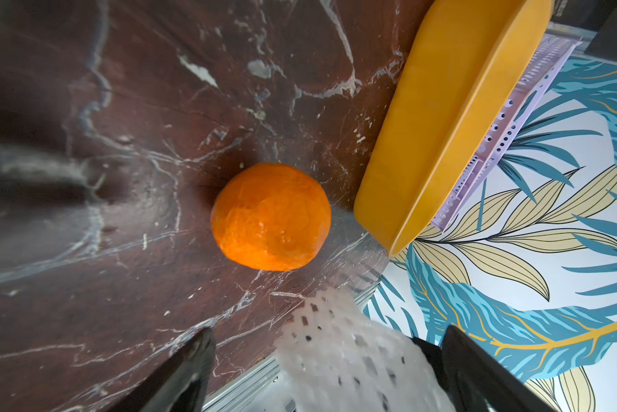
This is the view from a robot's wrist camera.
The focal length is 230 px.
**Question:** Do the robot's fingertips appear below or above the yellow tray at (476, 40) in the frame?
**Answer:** below

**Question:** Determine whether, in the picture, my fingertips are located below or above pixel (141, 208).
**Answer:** below

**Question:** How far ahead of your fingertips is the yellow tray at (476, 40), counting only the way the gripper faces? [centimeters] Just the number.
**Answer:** 11.8

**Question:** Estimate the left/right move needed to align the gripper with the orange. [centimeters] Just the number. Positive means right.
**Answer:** -2.7

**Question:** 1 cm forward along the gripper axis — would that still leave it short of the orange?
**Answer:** yes

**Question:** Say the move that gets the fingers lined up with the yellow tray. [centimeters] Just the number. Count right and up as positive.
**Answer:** (9.7, 11.0)

